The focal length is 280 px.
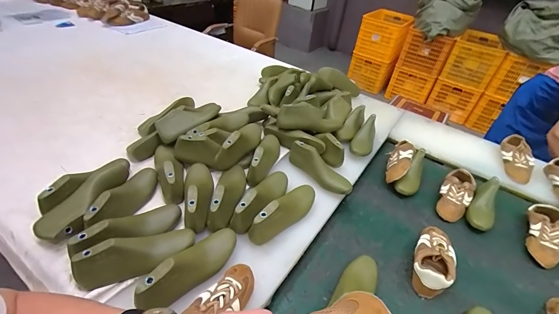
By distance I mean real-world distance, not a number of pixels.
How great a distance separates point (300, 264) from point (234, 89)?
1.01 m

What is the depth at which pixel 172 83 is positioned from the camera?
4.497ft

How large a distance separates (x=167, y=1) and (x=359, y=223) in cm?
227.4

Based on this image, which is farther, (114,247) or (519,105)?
(519,105)

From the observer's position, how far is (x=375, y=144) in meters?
1.05

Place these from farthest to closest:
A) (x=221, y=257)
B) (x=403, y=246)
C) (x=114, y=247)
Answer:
(x=403, y=246) → (x=221, y=257) → (x=114, y=247)

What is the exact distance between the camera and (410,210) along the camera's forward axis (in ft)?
2.93

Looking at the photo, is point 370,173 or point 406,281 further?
point 370,173

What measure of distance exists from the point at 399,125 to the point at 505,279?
653mm

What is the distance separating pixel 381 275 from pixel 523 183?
0.69 metres

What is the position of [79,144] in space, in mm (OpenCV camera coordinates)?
(-601, -37, 848)

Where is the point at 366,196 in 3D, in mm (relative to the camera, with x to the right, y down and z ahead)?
(280, 128, 906)

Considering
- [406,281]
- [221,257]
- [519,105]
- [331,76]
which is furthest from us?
[519,105]

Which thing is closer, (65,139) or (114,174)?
(114,174)

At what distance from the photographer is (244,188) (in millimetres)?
810

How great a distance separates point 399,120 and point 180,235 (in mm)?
1001

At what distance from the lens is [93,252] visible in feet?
1.76

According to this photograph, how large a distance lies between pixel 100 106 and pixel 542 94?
201.1 cm

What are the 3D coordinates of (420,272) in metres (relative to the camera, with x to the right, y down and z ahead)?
(0.328, 0.271, 0.661)

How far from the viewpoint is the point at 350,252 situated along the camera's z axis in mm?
744

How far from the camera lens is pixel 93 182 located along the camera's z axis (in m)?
0.68

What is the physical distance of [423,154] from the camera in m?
1.00

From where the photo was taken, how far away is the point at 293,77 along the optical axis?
1237 millimetres
